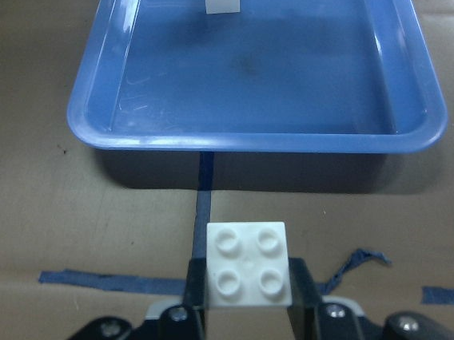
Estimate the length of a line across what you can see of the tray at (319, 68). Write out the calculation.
Actual size ≈ 25.9 cm
Opposite edges: (84, 55), (428, 55)
Size in the image = 428 − 84 = 344 px
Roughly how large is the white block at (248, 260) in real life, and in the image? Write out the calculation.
Actual size ≈ 3.1 cm
Opposite edges: (248, 223), (249, 306)
Size in the image = √((249 − 248)² + (306 − 223)²) = 83 px
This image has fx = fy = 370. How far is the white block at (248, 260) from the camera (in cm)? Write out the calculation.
Distance from the camera = focal length × actual size ÷ size in the image = 370 × 3.1 ÷ 83 = 13.8 cm
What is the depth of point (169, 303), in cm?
22.6
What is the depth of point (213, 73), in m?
0.316
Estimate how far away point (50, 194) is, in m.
0.266
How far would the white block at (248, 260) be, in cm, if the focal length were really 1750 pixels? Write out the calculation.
Distance from the camera = focal length × actual size ÷ size in the image = 1750 × 3.1 ÷ 83 = 65.4 cm
